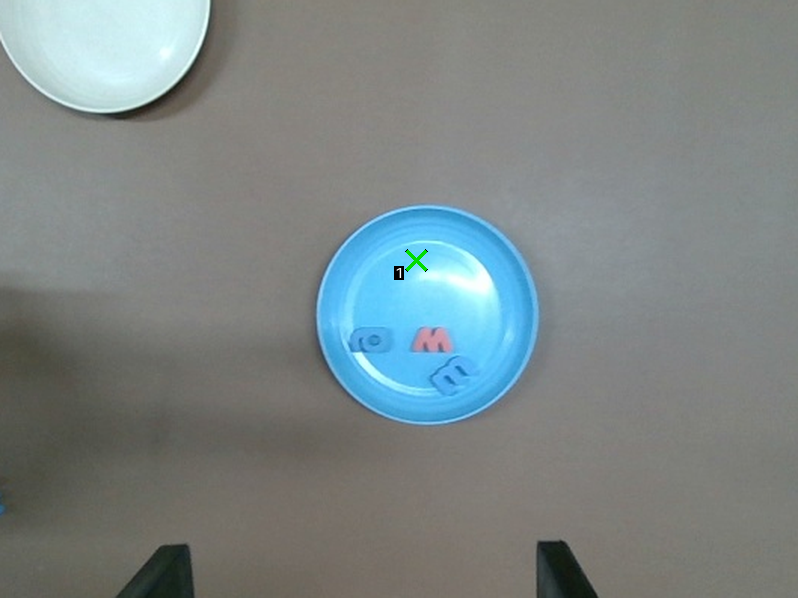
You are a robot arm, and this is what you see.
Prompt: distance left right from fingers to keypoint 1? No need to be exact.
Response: Right 3 cm.

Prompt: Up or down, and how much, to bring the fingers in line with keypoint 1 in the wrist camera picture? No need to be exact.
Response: Up 9 cm.

